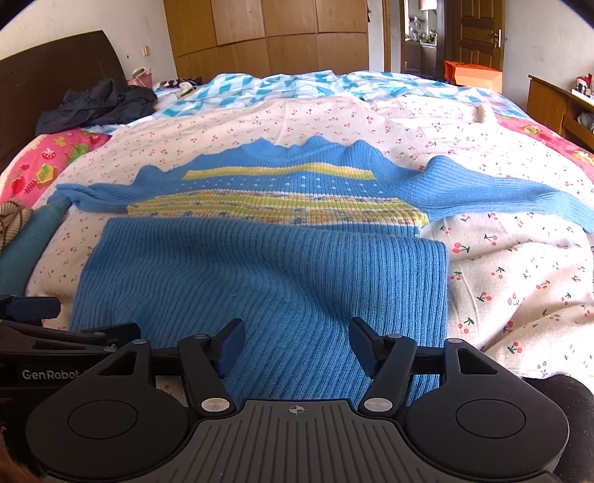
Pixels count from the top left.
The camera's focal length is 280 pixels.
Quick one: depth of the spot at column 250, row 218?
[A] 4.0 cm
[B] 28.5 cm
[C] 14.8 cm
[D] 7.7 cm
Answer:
B
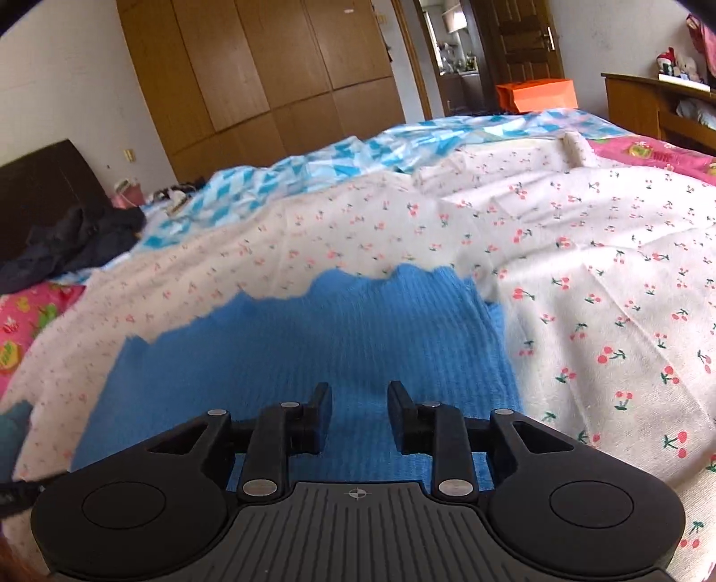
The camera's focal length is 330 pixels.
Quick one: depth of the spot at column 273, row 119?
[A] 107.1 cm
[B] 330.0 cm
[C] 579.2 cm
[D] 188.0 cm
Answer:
D
